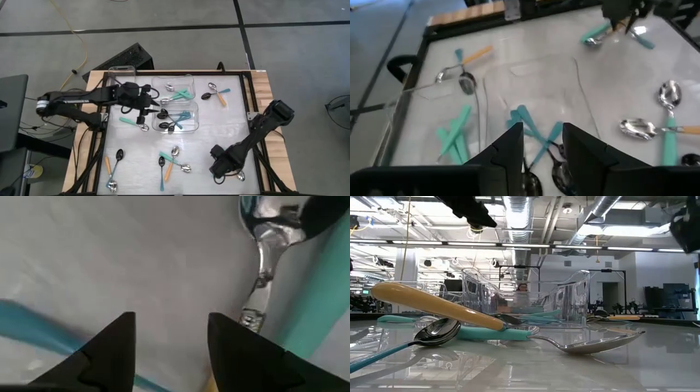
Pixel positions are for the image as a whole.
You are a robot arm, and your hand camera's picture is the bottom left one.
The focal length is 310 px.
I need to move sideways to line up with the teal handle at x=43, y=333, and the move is 0.062 m left.
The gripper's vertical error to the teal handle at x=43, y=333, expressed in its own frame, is 0.028 m down.
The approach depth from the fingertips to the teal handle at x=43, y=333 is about 0.039 m.
